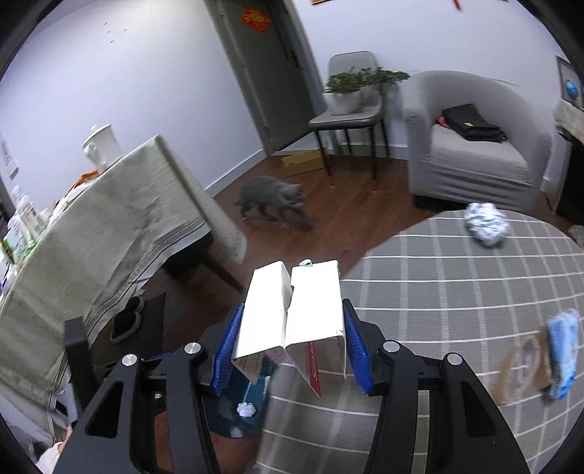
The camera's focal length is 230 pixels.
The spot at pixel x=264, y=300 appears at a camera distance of 11 cm.
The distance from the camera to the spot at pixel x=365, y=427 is 12 cm.
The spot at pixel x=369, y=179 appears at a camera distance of 134 cm.
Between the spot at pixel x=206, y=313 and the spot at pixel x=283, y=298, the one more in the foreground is the spot at pixel x=283, y=298.
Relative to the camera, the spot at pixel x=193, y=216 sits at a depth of 52 cm.
